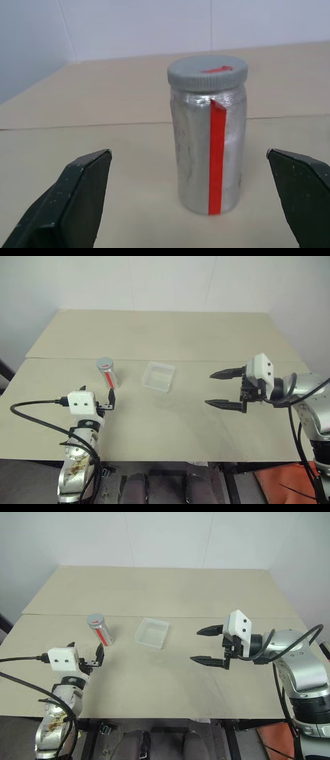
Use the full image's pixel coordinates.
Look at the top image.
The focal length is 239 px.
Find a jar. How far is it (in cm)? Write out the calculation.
Location: (208, 150)
Edge pixels: (173, 135), (244, 135)
Size in the image = 244 - 173 = 71 px
Real size ≈ 4.7 cm
Depth = focal length × real size / size in the image = 239 × 4.7 / 71 = 15.8 cm
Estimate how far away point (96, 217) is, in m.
0.082
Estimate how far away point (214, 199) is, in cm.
17.3
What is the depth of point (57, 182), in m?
0.069
